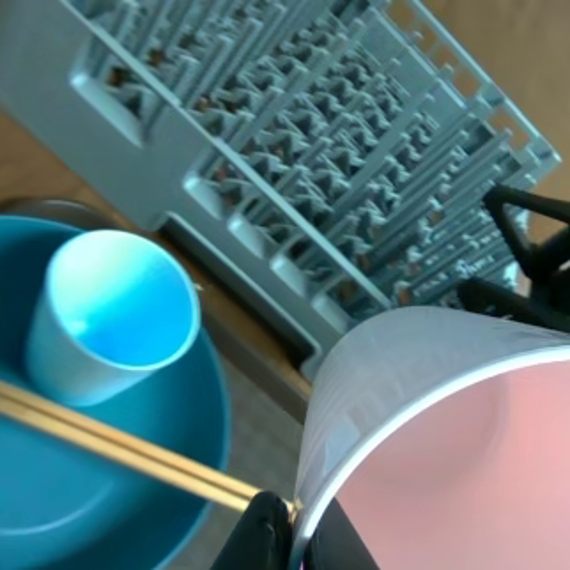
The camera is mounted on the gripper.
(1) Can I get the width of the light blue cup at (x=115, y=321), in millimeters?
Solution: roughly 94 mm
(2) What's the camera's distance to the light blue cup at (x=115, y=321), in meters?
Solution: Close to 0.330 m.
